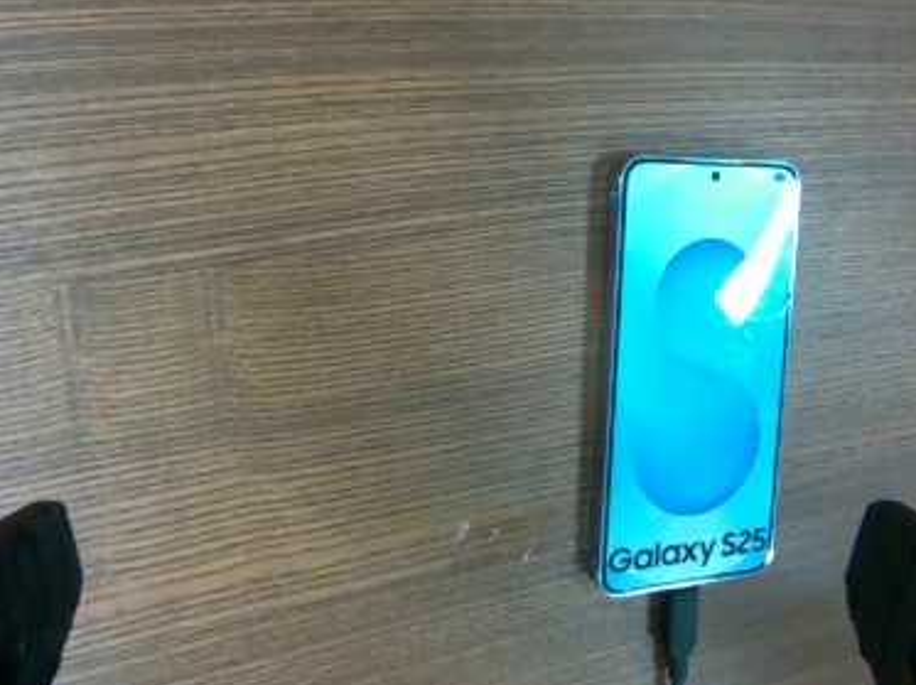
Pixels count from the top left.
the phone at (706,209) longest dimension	144 millimetres.
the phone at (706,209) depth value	259 millimetres.
